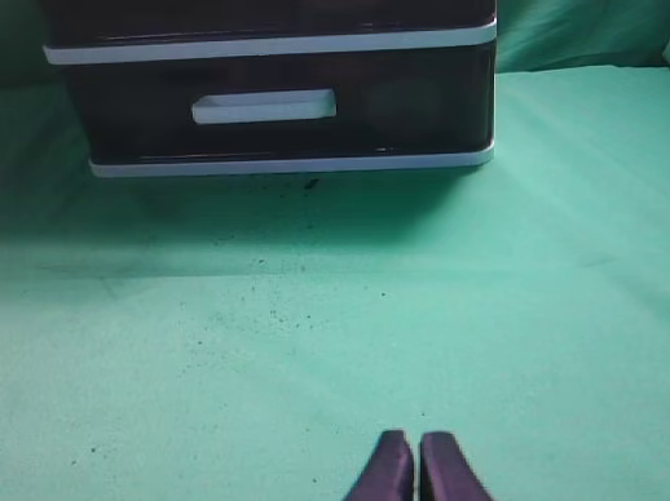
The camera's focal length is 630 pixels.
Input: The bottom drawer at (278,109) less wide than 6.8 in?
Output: yes
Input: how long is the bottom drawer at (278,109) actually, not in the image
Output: I make the bottom drawer at (278,109) about 31.7 cm.
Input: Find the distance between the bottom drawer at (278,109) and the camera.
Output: It's 44.8 cm away.
